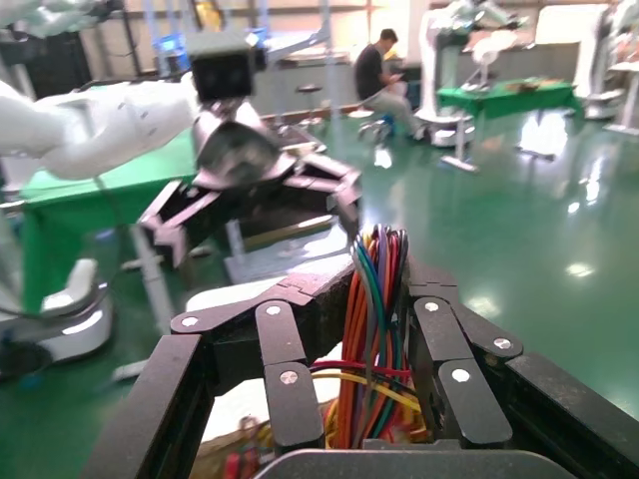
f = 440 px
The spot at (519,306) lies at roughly 191 centimeters from the camera.
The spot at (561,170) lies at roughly 321 centimeters from the camera.
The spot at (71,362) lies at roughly 200 centimeters from the camera.
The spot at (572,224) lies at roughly 248 centimeters from the camera.
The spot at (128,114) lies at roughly 56 centimeters from the camera.
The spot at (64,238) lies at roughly 159 centimeters from the camera.
